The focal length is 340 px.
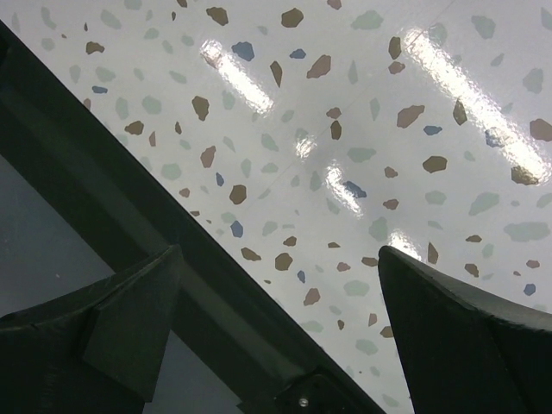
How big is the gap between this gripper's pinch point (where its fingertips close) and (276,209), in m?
0.138

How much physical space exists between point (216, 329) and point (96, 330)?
0.886 feet

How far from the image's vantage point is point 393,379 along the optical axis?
303 mm

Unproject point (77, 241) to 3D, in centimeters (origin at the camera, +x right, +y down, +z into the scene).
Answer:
(-21.5, 3.0, 35.1)

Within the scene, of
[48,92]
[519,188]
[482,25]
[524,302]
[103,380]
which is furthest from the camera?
[48,92]

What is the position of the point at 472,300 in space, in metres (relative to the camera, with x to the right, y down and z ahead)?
(0.047, 0.022, 0.084)

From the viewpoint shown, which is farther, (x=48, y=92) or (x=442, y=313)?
(x=48, y=92)

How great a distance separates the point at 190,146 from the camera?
29.0 cm

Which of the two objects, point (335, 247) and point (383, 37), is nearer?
point (383, 37)

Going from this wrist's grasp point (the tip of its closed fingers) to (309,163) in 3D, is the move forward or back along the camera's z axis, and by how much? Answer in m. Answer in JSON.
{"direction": "forward", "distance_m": 0.117}

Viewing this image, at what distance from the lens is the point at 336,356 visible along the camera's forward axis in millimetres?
313

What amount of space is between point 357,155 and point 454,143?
0.067m

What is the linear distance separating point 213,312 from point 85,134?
0.207 metres

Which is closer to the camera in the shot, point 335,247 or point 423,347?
point 423,347

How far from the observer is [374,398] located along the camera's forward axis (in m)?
0.315

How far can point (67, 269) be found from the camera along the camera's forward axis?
36.7 cm

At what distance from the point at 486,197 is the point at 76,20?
35.7cm

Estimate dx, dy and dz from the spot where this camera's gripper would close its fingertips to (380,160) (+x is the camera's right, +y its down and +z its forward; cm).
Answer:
(7.4, -5.6, 10.2)

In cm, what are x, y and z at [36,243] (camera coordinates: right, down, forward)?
(-27.2, 3.5, 37.0)

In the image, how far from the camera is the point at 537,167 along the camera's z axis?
0.225 meters

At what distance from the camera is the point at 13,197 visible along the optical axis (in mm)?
360

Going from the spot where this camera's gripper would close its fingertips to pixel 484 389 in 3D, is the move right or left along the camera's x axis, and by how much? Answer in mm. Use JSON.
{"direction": "right", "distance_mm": 45}

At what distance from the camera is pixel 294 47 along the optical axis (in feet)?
0.801

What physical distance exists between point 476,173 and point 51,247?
0.414 m

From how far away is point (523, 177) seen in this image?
22.9 centimetres

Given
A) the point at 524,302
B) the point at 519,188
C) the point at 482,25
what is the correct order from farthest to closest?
the point at 524,302
the point at 519,188
the point at 482,25

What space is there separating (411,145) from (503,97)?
6.3cm
